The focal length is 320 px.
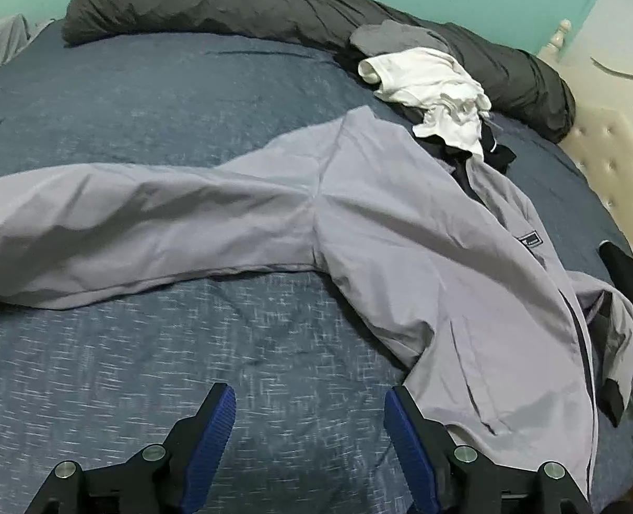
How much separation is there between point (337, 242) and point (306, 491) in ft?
0.70

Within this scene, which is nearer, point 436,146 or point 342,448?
point 342,448

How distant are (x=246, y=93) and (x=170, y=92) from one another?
13.2 centimetres

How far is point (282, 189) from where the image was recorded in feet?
0.95

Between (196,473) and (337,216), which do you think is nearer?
(196,473)

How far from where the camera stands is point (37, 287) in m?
0.19

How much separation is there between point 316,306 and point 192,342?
0.12m

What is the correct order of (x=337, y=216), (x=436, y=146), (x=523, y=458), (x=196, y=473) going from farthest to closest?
(x=436, y=146)
(x=337, y=216)
(x=523, y=458)
(x=196, y=473)

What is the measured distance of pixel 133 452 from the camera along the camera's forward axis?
16.9 centimetres

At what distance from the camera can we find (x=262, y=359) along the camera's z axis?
250 mm

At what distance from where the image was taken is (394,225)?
0.30 metres

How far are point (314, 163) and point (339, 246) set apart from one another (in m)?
0.13

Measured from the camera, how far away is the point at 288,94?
54.2 cm

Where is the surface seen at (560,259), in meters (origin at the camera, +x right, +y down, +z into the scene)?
(0.489, -0.015, 0.507)

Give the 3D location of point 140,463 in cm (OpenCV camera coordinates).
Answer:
(-4.6, 5.1, 6.0)

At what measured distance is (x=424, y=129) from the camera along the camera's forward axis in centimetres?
60.3

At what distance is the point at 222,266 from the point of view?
27.4cm

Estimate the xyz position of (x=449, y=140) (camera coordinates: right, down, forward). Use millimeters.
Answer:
(269, -246, 588)

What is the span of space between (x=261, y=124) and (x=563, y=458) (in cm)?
53.6

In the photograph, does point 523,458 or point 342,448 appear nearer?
point 523,458

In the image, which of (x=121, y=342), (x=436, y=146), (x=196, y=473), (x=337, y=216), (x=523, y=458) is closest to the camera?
(x=196, y=473)

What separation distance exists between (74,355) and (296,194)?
243 millimetres

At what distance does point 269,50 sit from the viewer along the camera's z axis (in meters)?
0.67
